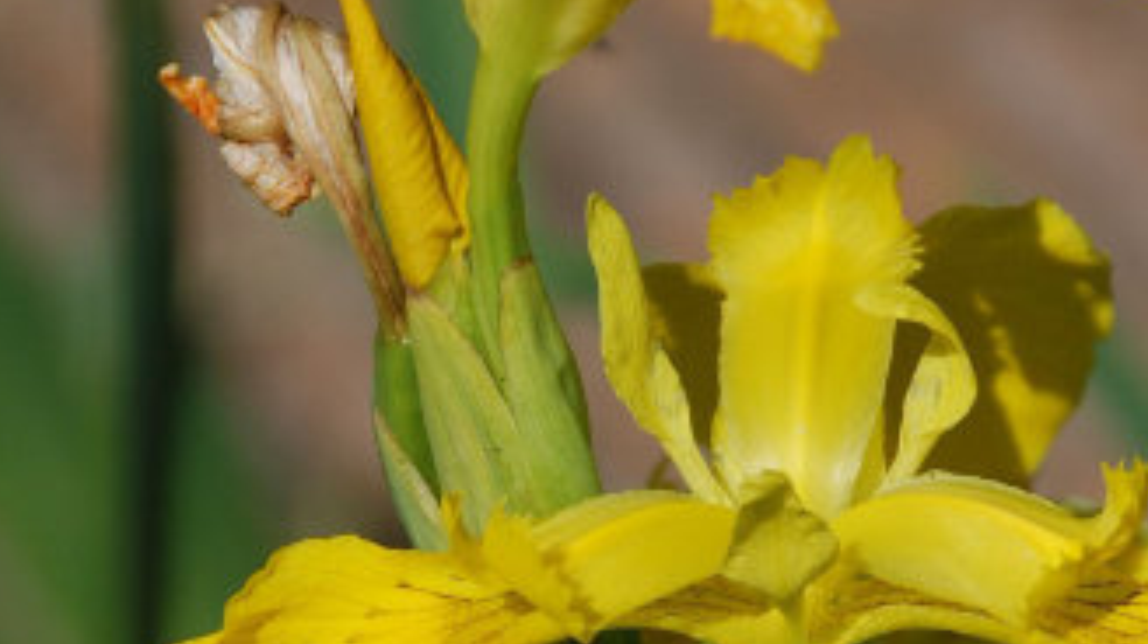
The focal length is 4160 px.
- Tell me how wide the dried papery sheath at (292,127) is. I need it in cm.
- 0.9 centimetres
